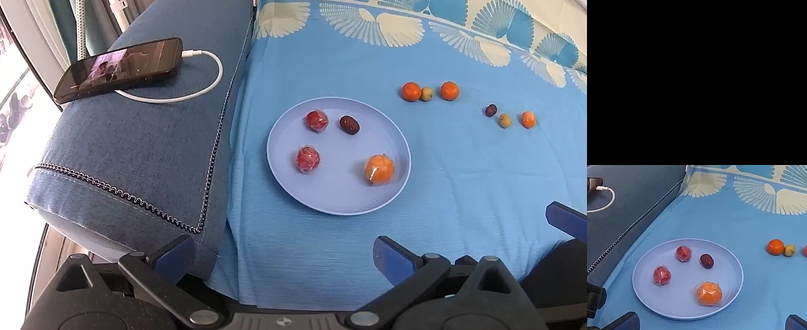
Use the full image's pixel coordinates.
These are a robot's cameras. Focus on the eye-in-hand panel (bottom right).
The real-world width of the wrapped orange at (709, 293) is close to 4.5 cm.
